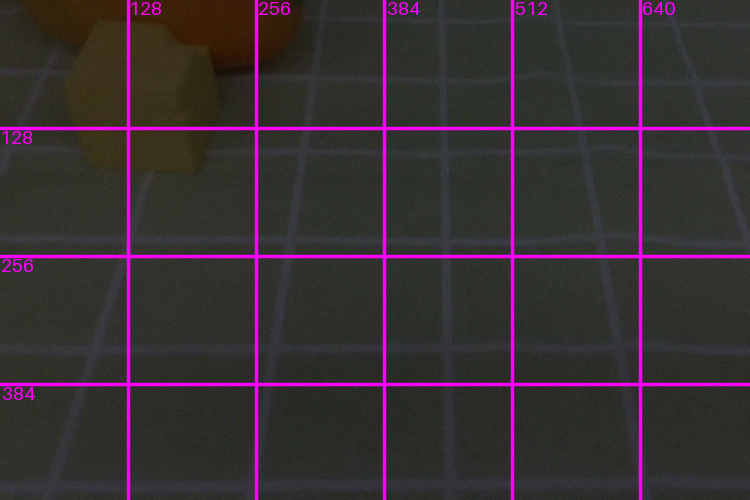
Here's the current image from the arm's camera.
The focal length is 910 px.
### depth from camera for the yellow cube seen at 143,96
About 28.3 centimetres

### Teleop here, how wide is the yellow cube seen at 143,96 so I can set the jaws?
About 5.1 centimetres

